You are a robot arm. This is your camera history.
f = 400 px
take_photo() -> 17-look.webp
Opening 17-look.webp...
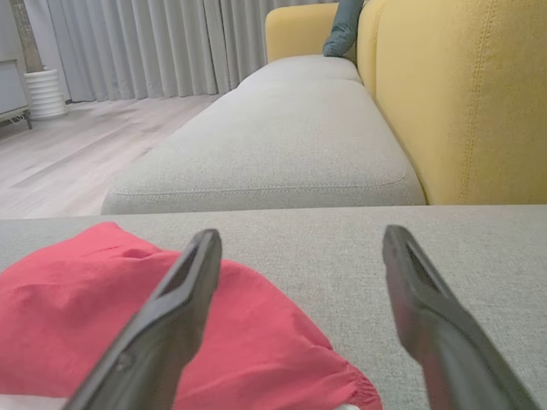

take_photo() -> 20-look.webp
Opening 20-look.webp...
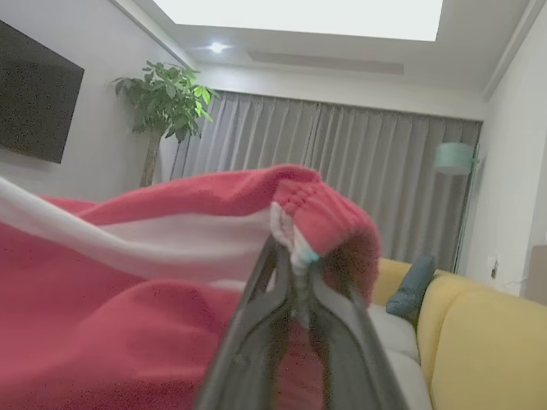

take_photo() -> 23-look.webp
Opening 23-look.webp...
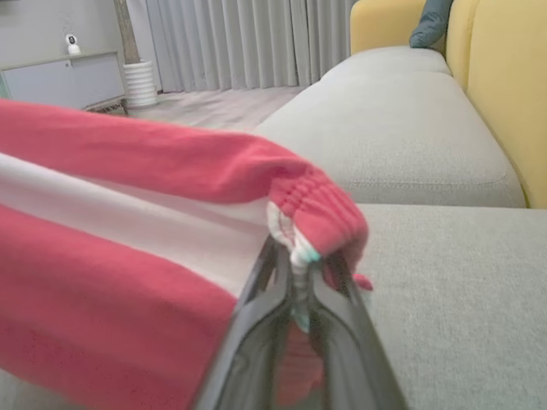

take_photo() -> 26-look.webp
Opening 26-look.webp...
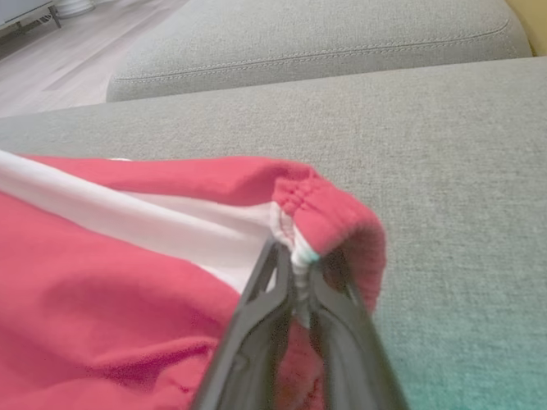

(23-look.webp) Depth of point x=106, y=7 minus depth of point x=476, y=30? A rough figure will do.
2.2 m
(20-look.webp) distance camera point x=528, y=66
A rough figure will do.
2.3 m
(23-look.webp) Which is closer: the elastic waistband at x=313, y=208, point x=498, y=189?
The elastic waistband at x=313, y=208
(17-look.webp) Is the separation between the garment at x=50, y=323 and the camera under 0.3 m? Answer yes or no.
Yes
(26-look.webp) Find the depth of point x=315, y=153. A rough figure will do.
0.2 m
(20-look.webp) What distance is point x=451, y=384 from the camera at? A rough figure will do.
1.1 m
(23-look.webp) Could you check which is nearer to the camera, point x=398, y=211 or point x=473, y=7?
Point x=398, y=211
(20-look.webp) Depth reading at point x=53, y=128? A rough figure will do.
2.9 m
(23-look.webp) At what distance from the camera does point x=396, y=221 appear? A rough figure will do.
0.4 m
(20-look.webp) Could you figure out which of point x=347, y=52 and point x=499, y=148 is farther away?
Point x=347, y=52
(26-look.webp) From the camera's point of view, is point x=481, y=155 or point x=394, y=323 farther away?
Point x=481, y=155
